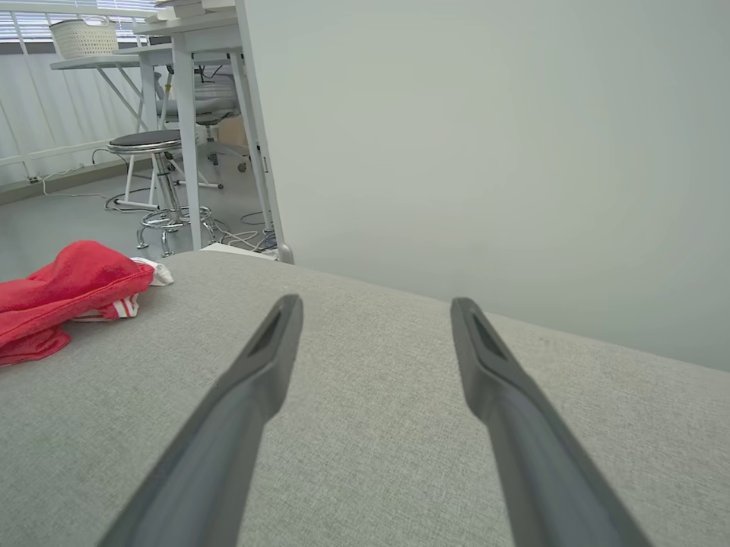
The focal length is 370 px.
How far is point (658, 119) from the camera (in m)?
0.438
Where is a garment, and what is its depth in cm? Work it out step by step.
Pixel: (33, 304)
Endpoints: (17, 280), (52, 353)
Apparent span = sqrt((52 - 17)^2 + (353 - 280)^2) = 81 px
True span: about 8.8 cm
Depth = focal length * true span / apparent span = 370 * 8.8 / 81 = 40.2 cm
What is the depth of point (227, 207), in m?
2.092
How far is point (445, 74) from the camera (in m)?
0.553
